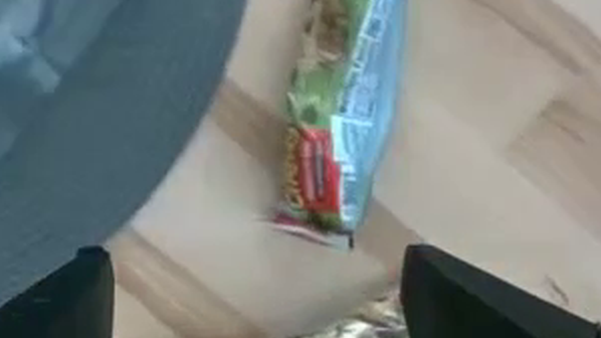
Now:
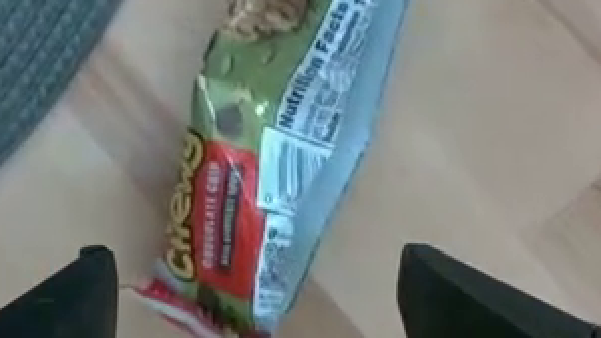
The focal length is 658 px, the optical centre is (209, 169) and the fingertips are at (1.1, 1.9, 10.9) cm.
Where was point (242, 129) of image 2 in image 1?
[318, 118]
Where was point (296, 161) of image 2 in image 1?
[352, 132]
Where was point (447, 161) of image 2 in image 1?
[444, 114]
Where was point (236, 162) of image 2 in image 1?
[318, 138]
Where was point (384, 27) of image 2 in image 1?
[392, 46]
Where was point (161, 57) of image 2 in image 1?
[262, 83]
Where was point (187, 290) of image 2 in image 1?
[301, 215]
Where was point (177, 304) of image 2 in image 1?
[296, 224]
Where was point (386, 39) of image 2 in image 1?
[394, 52]
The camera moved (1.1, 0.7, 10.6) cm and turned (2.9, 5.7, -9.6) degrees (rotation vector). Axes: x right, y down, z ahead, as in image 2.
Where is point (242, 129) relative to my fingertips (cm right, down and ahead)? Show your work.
In image 1: (318, 118)
Lens distortion: small
Corrected for the turn = (318, 118) rotated by (-2.9, -5.7, 9.6) degrees = (256, 165)
Shift in y = 165 − 129 = 36 px
Pixels from centre = 165 − 169 = -4 px
Depth = (focal length × move down − pixels from centre × move ahead) / shift = (658 × 0.7 − (-4) × 10.6) / 36 = (460.6 − (-42.4)) / 36 = 503 / 36 = 14.0 cm
Right of the camera = (x − centre x) × depth / focal length = (242 − 209) × 14.0 / 658 = 0.7 cm
Down from the camera = (y − centre y) × depth / focal length = (129 − 169) × 14.0 / 658 = -0.9 cm
Offset = (right, down, depth) − fingertips = (0.7, -0.9, 14.0) − (1.1, 1.9, 10.9) = (-0.4, -2.8, 3.1) cm
Between the fingers? no
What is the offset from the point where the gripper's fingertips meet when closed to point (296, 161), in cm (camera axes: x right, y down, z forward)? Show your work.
In image 1: (352, 132)
Lens distortion: small, but the point shifts too little to triangulate reliably
Depth by eye ≈ 13.2 cm
Right of the camera = (x − centre x) × depth / focal length = (296 − 209) × 13.2 / 658 = 1.7 cm
Down from the camera = (y − centre y) × depth / focal length = (161 − 169) × 13.2 / 658 = -0.2 cm
Offset = (right, down, depth) − fingertips = (1.7, -0.2, 13.2) − (1.1, 1.9, 10.9) = (0.6, -2.1, 2.3) cm
Between the fingers? no
